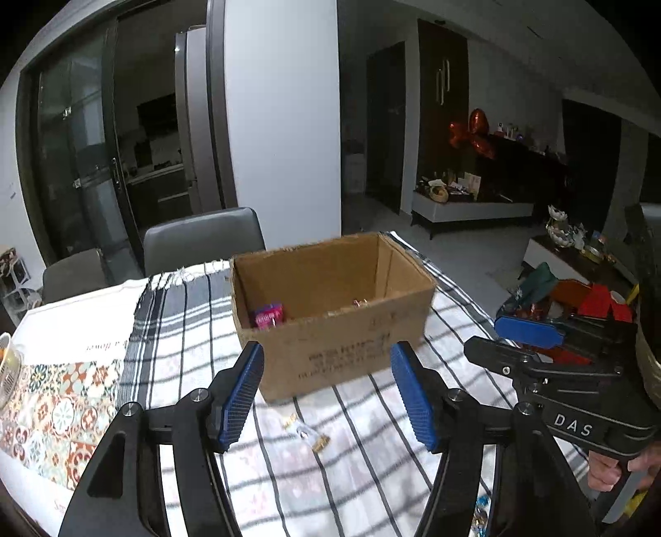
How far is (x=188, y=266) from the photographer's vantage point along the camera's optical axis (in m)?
0.643

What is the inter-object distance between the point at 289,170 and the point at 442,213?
1585 millimetres

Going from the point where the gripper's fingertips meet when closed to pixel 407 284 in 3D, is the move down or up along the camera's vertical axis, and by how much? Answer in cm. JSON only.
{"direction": "up", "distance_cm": 2.9}

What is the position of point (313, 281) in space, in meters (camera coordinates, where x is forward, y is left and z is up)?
(0.401, 0.022, -0.002)

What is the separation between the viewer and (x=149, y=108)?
2.152 meters

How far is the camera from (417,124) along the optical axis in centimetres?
204.6

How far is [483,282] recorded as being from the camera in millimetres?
1743

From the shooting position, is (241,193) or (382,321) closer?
(382,321)

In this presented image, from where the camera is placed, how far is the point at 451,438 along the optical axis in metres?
0.058

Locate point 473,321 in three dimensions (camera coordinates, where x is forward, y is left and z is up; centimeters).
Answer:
(43.1, -28.2, -7.8)

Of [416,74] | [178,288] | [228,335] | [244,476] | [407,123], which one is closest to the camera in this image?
[244,476]

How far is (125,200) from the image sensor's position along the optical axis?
3.625 feet

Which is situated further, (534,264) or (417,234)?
(417,234)

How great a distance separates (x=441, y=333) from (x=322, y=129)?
3.997 feet

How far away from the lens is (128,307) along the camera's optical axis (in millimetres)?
482

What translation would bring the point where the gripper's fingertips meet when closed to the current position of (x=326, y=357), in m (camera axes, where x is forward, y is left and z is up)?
(0.156, 0.001, -0.054)

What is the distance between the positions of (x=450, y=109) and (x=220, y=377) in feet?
9.342

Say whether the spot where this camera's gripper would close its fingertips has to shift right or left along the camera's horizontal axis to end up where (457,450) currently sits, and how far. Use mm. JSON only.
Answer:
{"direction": "right", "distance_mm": 36}

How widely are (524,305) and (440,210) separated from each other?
190.7cm

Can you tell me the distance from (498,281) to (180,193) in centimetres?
363.5

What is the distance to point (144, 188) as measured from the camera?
8.315 ft

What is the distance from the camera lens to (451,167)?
2.299 meters

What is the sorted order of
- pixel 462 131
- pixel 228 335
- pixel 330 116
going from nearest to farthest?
pixel 228 335
pixel 330 116
pixel 462 131

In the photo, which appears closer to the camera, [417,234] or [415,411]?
[415,411]

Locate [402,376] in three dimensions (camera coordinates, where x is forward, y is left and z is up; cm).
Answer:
(9.9, -3.2, -4.1)

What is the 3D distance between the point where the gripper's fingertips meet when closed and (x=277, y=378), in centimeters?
18.4

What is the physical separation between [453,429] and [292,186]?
4.643ft
